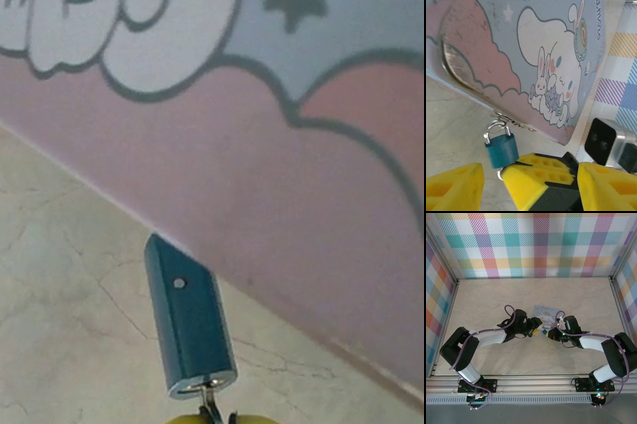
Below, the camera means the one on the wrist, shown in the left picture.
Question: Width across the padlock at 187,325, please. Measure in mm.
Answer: Roughly 12 millimeters.

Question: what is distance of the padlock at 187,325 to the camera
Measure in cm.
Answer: Roughly 10.2 centimeters.

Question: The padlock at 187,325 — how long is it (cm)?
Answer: It's 2.4 centimeters long.

